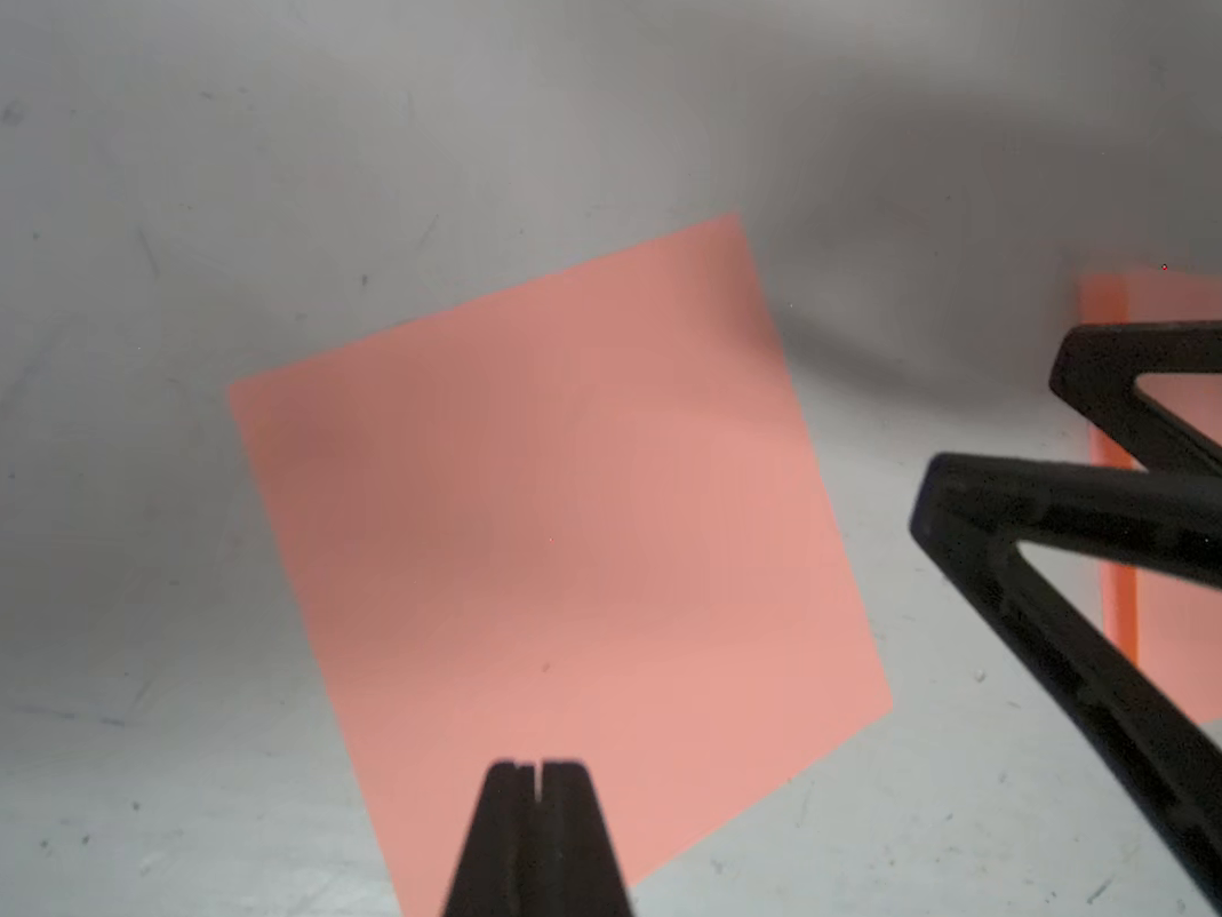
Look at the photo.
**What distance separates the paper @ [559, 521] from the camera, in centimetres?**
15.8 centimetres from the camera.

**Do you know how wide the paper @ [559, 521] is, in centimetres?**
It measures about 11.5 centimetres.

